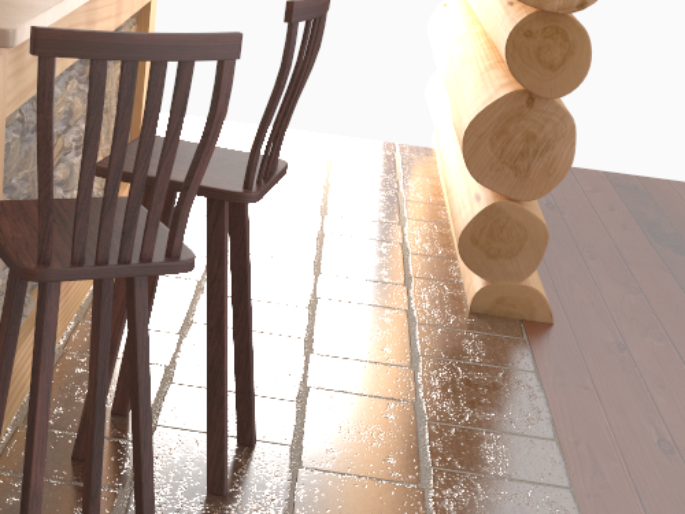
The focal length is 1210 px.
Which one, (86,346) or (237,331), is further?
(86,346)

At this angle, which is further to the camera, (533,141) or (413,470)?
(533,141)

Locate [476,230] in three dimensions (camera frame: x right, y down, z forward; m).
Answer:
(0.50, -0.10, 4.74)

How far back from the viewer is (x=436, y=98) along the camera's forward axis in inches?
272

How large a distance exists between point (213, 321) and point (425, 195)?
3.33 meters

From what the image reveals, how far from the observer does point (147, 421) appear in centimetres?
259

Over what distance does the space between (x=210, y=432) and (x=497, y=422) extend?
1.12 m

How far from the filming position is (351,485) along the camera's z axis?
134 inches

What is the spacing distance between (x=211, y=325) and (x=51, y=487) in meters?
0.61

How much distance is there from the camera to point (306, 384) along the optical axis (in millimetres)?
3988

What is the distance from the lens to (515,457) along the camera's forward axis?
3.73 metres

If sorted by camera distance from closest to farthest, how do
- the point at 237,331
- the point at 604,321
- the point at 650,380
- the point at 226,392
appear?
the point at 226,392 → the point at 237,331 → the point at 650,380 → the point at 604,321

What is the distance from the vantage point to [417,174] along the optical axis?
6.70 meters

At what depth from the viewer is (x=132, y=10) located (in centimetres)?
459

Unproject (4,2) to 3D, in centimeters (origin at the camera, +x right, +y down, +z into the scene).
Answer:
(-75, -57, 267)

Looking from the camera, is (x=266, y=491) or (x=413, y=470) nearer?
(x=266, y=491)

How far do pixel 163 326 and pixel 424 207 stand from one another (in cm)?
218

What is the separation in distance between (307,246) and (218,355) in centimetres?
219

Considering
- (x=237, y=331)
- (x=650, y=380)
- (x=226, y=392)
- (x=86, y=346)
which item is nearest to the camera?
(x=226, y=392)

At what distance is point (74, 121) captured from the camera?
398cm

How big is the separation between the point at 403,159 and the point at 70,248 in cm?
467

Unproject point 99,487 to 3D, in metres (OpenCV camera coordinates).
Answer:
(-0.61, 0.58, 2.98)

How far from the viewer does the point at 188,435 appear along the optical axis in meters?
3.53
